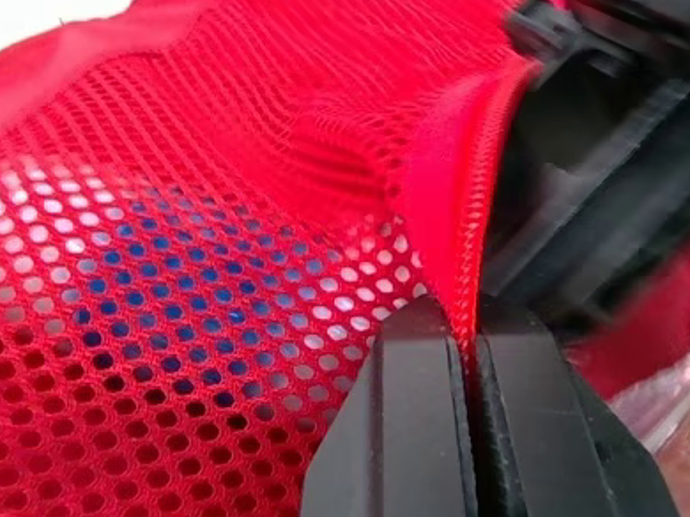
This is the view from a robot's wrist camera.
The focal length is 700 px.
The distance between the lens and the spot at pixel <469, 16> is 22.4 centimeters.
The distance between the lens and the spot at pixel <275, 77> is 20.5 centimeters.
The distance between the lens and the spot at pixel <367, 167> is 15.1 centimeters.
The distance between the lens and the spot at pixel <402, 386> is 6.9 centimeters.
